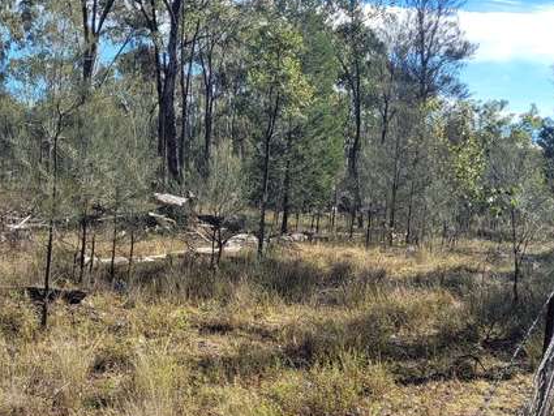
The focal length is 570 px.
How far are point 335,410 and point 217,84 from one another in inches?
1640

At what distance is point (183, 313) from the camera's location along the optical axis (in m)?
8.91

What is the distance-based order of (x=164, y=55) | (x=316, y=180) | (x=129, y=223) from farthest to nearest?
(x=164, y=55)
(x=316, y=180)
(x=129, y=223)

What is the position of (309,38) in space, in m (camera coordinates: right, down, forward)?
(0.97, -5.06, 17.20)

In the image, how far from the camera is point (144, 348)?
6.88 m

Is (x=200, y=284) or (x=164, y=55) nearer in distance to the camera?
(x=200, y=284)

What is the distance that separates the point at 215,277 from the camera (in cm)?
1102

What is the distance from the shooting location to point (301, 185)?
65.3 feet

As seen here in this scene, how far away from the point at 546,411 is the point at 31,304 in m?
6.74

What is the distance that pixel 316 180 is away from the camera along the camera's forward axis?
21216 mm

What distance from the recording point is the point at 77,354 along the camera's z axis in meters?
6.08

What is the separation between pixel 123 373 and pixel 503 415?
3983 millimetres

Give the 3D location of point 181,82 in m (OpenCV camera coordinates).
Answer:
(-6.03, -7.92, 36.30)

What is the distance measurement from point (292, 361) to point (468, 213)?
22.9 metres

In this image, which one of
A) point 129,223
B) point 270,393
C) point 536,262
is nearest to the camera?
point 270,393

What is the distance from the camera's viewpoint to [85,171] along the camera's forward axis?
861 cm

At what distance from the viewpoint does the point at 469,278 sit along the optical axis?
519 inches

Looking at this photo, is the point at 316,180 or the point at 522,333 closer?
the point at 522,333

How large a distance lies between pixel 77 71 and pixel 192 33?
23.0 meters

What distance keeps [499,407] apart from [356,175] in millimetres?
23024

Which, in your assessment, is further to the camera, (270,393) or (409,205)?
(409,205)

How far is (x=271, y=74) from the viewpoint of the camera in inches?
520

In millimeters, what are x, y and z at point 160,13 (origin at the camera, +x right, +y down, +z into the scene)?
(-5960, -9965, 29445)
